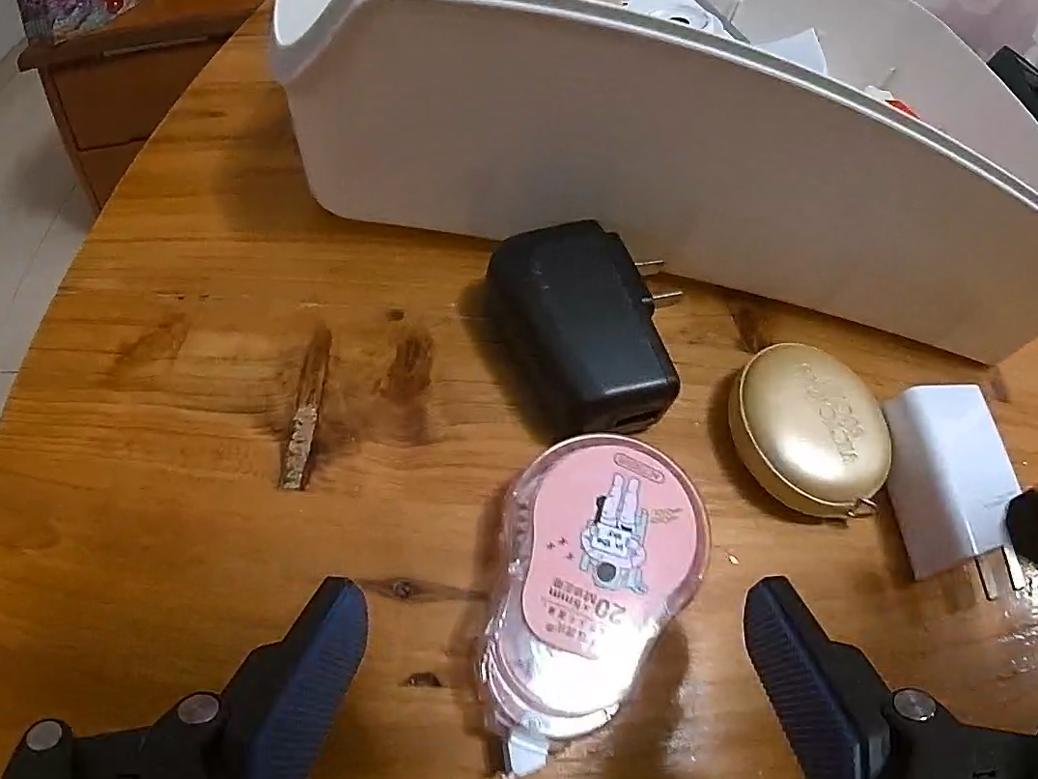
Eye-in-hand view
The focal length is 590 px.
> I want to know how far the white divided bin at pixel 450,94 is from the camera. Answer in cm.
Estimated at 12.4 centimeters.
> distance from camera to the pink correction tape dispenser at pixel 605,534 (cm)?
About 12.3 centimeters from the camera.
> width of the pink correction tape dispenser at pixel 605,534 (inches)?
About 1.4 inches.
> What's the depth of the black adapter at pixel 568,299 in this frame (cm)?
Its depth is about 14.2 centimeters.
